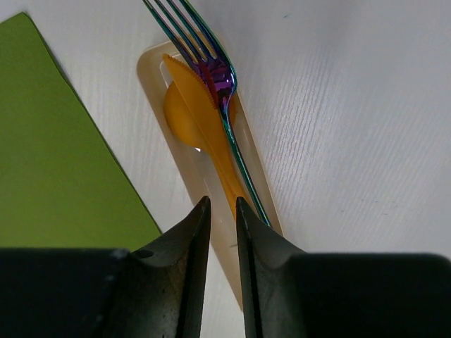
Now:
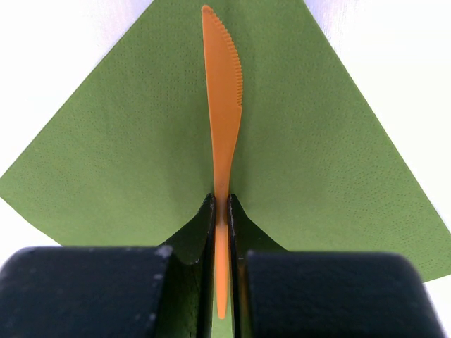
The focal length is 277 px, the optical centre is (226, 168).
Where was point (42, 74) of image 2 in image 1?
out of view
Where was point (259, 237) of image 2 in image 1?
on the gripper
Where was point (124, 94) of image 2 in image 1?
out of view
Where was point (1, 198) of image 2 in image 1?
out of view
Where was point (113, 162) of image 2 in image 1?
out of view
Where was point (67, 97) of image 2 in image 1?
out of view
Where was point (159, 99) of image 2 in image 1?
out of view
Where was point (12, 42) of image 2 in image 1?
out of view
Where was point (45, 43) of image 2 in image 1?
out of view
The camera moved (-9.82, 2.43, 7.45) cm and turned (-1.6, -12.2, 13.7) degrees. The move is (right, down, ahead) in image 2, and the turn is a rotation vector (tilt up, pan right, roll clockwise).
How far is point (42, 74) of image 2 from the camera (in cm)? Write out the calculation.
Same point in image 1: out of view, so can't triangulate
Depth ≈ 13.2 cm
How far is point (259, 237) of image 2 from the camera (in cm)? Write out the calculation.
Same point in image 1: it moves with the camera, so can't triangulate
Depth ≈ 8.9 cm
